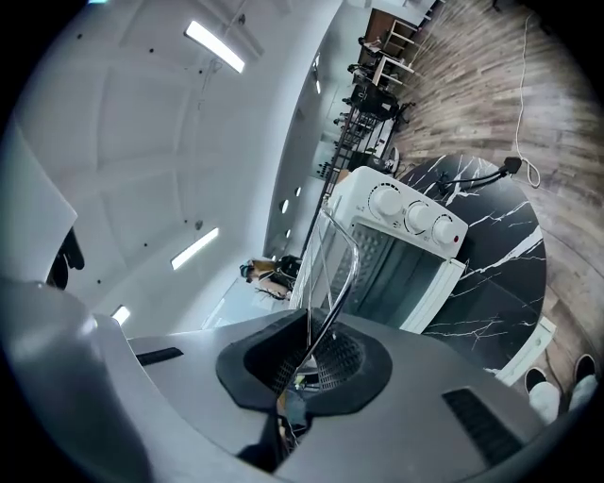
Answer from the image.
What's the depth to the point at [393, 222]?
~19.1 centimeters
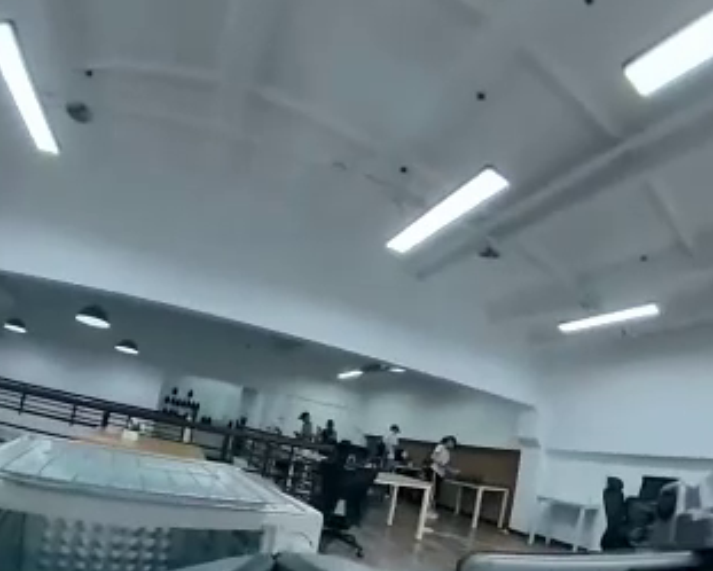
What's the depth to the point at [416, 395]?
~542.7 centimeters
